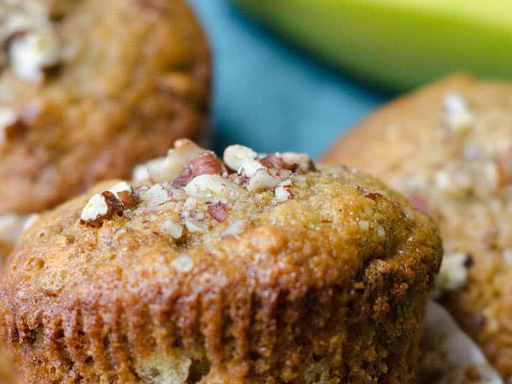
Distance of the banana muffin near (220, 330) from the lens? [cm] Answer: 25.8 cm.
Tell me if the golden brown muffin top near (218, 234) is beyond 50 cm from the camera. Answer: No.
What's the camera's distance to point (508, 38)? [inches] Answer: 15.2 in.
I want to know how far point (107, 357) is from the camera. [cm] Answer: 26.6 cm.
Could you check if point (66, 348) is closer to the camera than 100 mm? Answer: No.
